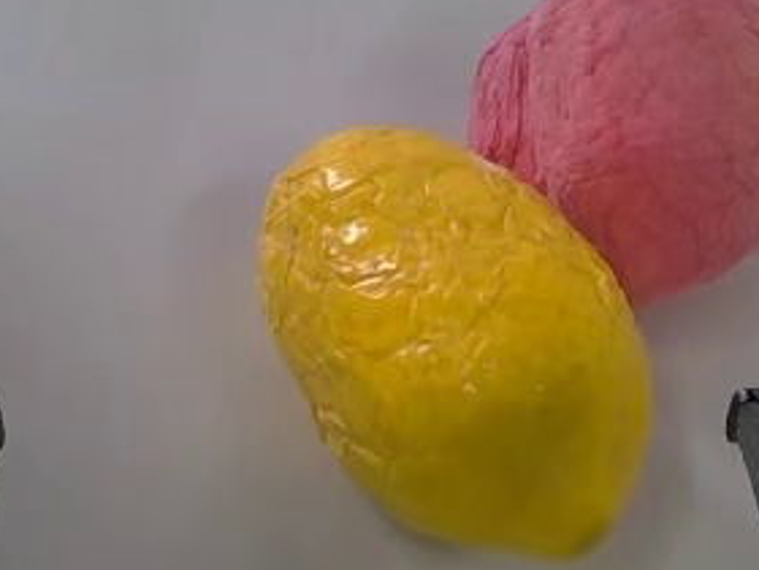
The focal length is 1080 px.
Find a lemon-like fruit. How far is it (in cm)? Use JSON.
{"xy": [459, 340], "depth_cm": 13.2}
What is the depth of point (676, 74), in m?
0.162
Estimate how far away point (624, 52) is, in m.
0.163
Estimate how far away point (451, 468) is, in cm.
13.6
